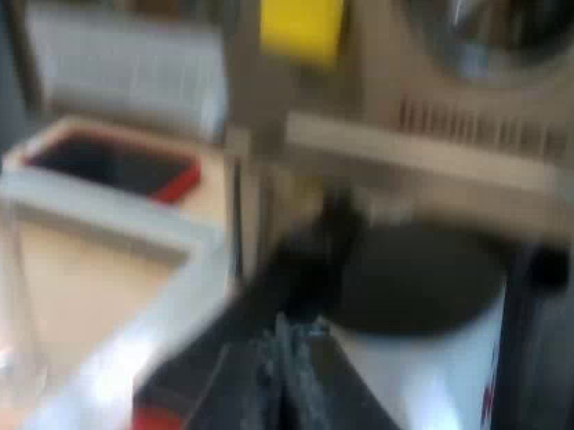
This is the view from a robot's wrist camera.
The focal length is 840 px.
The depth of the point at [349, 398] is 8.8 cm.
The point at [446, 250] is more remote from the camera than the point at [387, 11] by 12.2 cm.
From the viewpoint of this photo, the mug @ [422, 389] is 28.0 cm away.
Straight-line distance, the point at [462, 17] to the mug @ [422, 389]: 13.6 cm.
